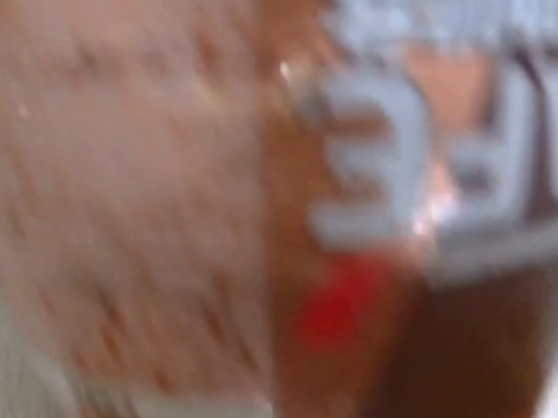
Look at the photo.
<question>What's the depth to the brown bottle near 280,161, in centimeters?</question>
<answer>4.8 cm</answer>
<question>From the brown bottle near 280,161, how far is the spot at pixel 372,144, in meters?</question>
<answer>0.006 m</answer>
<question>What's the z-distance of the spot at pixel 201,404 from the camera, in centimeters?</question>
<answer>5.5 cm</answer>
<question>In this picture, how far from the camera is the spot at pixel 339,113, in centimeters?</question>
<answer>4.7 cm</answer>
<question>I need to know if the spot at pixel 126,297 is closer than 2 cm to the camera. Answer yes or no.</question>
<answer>no</answer>
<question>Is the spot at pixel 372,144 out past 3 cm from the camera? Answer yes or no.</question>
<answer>yes</answer>
